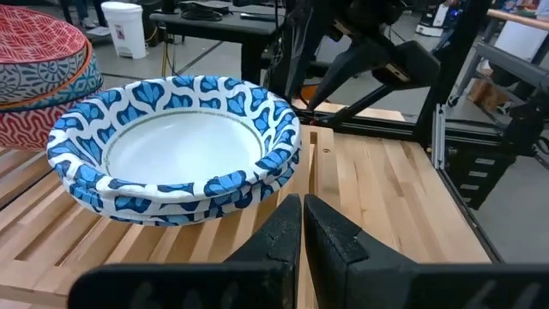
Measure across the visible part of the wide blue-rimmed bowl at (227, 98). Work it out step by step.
Physical size ≈ 17.3 cm
Edges: (47, 151), (299, 128)
Apparent size = sqrt((299 - 47)^2 + (151 - 128)^2) = 253 px
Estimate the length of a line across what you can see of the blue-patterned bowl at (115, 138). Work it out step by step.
Physical size ≈ 16.8 cm
Edges: (48, 158), (299, 132)
Apparent size = sqrt((299 - 48)^2 + (158 - 132)^2) = 252 px
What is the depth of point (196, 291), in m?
0.036
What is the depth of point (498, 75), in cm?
283.3
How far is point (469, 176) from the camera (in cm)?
74.7
